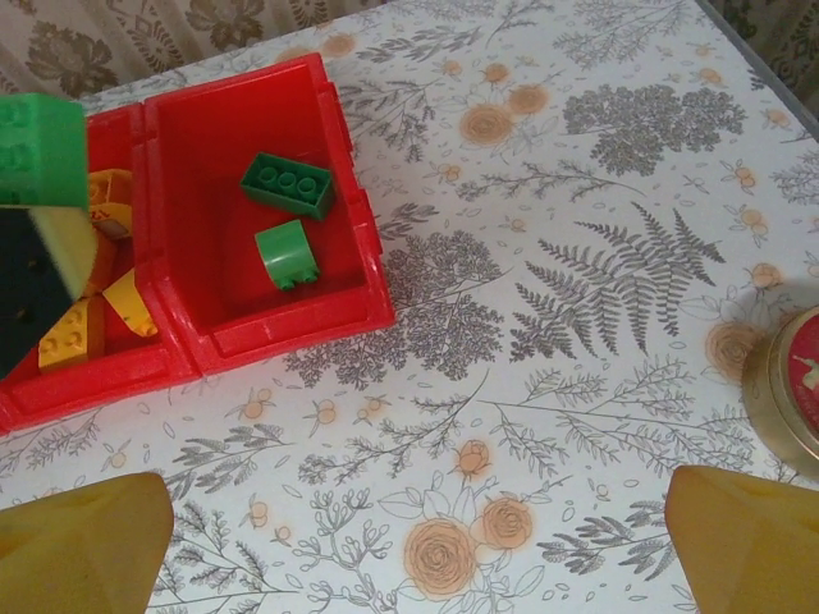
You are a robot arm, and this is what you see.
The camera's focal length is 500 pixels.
Question: Roughly how long would you say the green lego near <291, 186> is? No need to be exact.
Answer: ~7 centimetres.

Question: Edge to edge, how wide is the green lego near <291, 186>? No need to be exact.
Answer: ~4 centimetres.

Question: Estimate, in the real 3D scene, the distance from the green lego near <291, 186> to the red tray near <186, 143>. No need to be exact.
Answer: ~8 centimetres.

